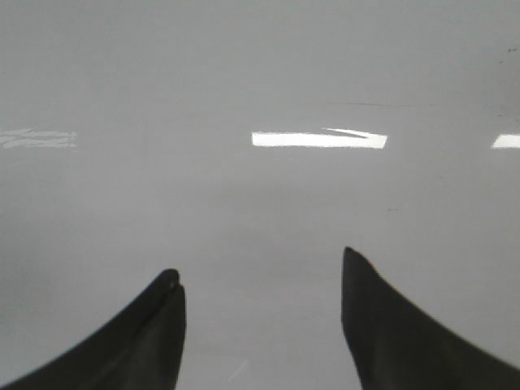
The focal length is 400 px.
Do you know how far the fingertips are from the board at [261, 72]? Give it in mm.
299 millimetres
